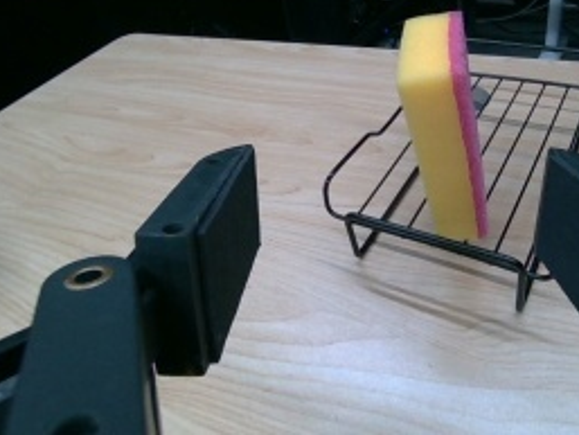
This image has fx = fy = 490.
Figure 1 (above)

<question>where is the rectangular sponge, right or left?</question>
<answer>right</answer>
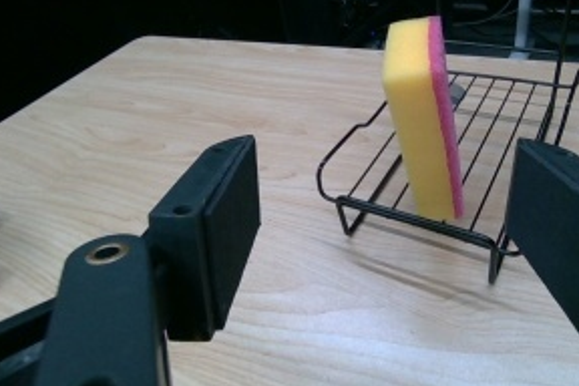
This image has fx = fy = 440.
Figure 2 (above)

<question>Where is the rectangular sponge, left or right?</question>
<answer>right</answer>
